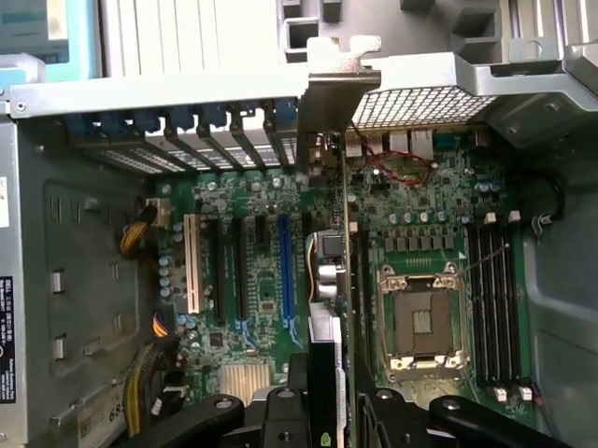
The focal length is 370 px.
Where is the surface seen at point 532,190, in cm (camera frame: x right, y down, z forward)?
(19.2, -3.1, 29.9)

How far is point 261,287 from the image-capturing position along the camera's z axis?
1.072 feet

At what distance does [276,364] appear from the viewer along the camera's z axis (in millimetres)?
323

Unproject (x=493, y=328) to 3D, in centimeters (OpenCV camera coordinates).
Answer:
(16.9, 8.6, 31.5)

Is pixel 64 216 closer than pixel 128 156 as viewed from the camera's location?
Yes

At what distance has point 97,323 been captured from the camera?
247 mm

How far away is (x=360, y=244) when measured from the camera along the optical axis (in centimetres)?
32.2

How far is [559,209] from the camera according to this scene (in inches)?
10.58

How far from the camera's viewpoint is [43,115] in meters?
0.184

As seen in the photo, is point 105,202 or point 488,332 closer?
point 105,202

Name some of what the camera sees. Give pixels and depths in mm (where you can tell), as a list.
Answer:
- gpu (325,279)
- CPU socket (421,321): 319 mm

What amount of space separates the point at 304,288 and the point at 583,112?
227 millimetres

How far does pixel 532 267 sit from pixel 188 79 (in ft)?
0.998

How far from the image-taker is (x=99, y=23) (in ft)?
1.161

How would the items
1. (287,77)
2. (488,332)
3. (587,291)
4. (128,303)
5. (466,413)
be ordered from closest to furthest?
(466,413) → (287,77) → (587,291) → (128,303) → (488,332)

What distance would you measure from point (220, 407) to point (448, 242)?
269 mm

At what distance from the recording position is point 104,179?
26.5 cm

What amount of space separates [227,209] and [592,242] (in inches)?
10.76
